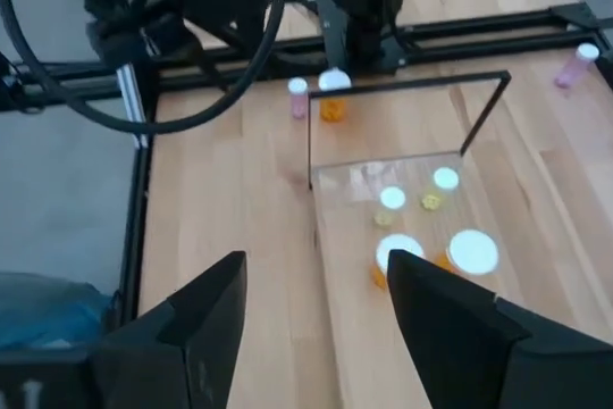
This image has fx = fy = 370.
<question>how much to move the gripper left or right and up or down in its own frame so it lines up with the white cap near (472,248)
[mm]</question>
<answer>172 mm right, then 109 mm down.</answer>
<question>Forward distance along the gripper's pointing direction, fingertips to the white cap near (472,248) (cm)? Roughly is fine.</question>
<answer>22 cm.</answer>
